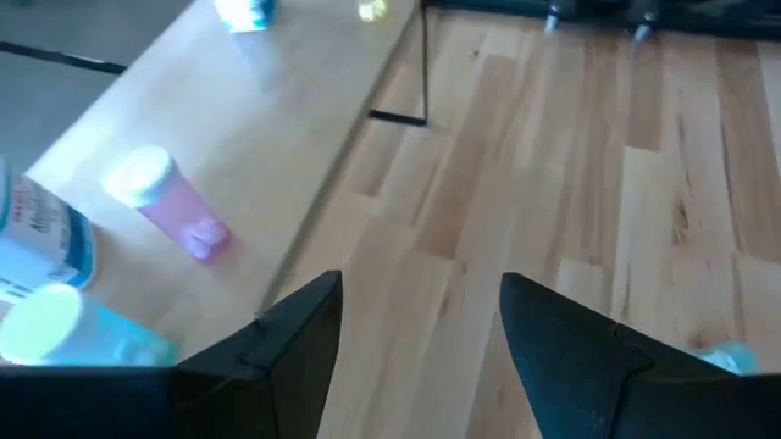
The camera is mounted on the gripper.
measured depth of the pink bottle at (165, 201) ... 16.9 cm.
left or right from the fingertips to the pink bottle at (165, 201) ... Left.
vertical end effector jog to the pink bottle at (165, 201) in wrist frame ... 0.6 cm up.
